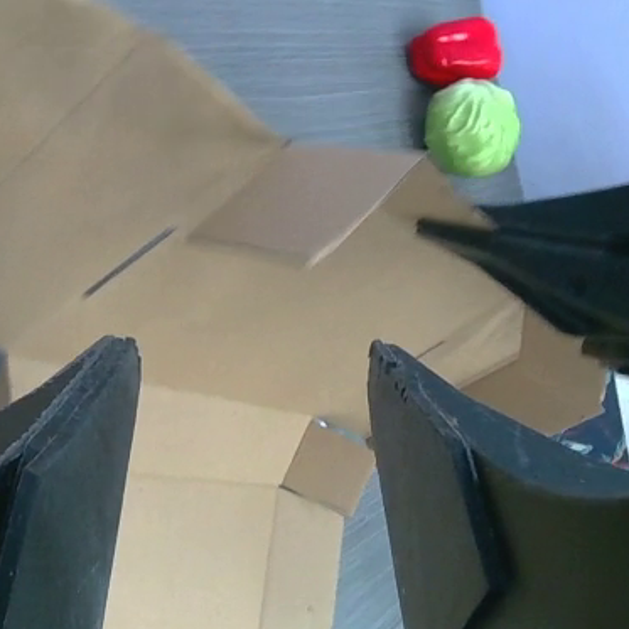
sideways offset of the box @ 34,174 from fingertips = 7.7 centimeters to the left
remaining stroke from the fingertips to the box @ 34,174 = 9.4 centimeters
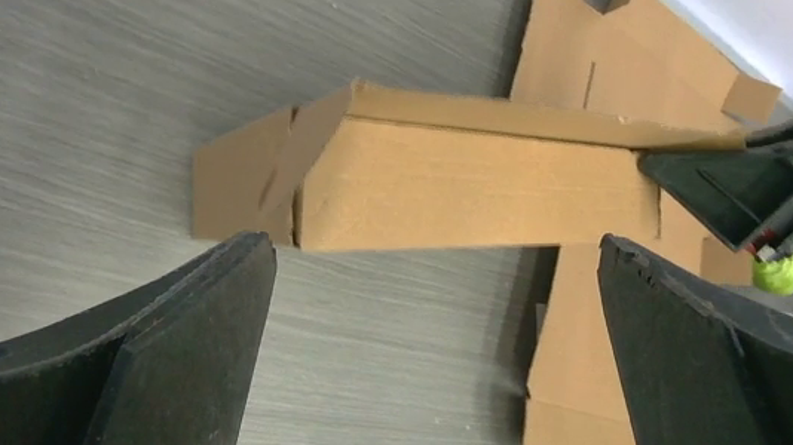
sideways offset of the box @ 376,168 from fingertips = 2.8 centimeters to the left
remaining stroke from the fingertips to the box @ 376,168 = 9.0 centimeters
